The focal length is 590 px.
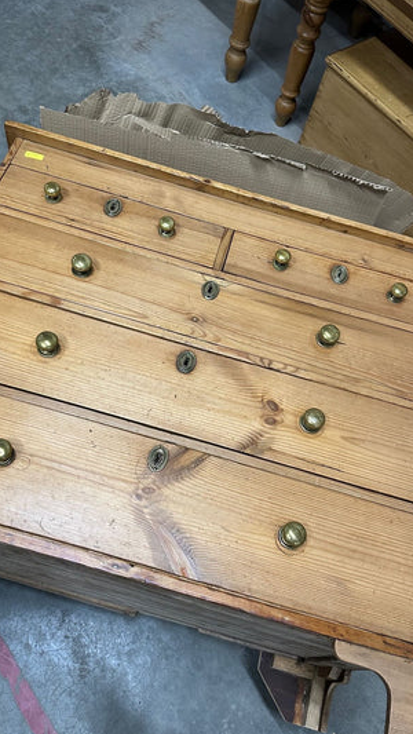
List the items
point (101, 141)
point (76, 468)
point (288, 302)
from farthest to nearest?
point (101, 141)
point (288, 302)
point (76, 468)

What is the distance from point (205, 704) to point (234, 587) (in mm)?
805

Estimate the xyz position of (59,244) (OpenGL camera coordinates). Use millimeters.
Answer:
(-379, 316, -1512)

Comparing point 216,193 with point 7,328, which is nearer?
point 7,328

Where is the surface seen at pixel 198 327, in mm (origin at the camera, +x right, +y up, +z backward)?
(-19, 99, -1453)

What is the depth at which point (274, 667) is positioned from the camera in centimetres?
168

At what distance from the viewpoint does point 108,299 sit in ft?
4.76

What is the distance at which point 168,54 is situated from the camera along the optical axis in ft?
9.84

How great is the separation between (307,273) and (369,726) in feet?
4.56

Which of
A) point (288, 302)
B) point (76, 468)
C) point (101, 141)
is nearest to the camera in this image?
point (76, 468)

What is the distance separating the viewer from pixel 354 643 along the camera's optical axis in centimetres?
115

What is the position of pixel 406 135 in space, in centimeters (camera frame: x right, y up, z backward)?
(76, 88, -225)

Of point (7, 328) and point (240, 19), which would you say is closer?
point (7, 328)

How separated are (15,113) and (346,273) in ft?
6.16

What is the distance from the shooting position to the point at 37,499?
3.97 ft

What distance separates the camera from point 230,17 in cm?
320

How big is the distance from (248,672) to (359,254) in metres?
1.30

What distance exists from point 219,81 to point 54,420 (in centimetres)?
231

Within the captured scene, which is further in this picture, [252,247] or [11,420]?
[252,247]

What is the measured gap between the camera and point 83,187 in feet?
5.32

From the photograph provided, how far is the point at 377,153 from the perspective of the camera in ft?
7.94

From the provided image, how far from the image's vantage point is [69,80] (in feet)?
9.23

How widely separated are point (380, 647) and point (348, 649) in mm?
64
